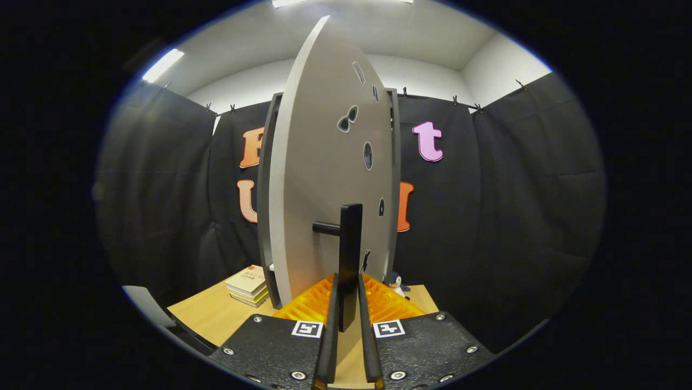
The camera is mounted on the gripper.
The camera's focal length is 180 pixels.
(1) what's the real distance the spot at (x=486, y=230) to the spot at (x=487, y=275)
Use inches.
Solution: 13.6
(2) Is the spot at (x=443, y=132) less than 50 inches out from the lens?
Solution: Yes.
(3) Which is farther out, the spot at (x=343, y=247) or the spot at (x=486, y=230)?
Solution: spot at (x=486, y=230)
